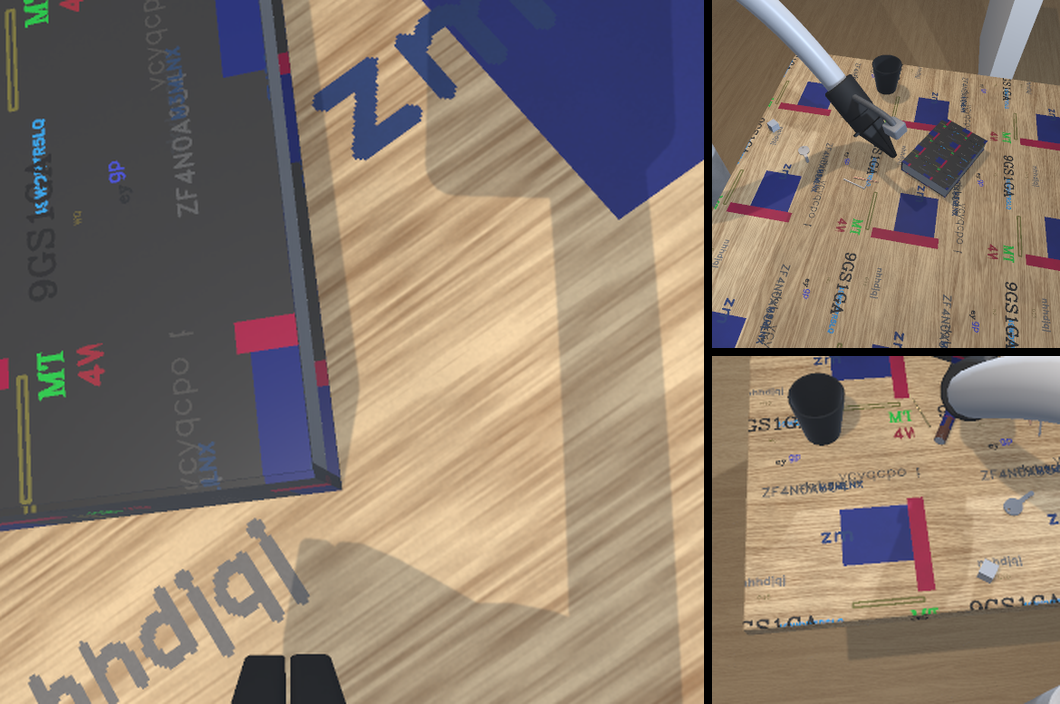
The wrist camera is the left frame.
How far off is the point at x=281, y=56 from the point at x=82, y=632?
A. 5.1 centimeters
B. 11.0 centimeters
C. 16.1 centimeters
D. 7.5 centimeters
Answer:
B.
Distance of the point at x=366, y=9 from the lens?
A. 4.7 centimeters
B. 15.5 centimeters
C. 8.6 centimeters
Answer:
B.
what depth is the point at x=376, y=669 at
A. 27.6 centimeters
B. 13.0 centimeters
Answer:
B.
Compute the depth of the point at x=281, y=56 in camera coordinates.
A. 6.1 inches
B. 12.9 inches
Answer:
A.
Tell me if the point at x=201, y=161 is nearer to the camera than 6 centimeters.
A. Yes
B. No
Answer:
B.
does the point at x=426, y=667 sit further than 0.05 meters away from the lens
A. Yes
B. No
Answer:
A.
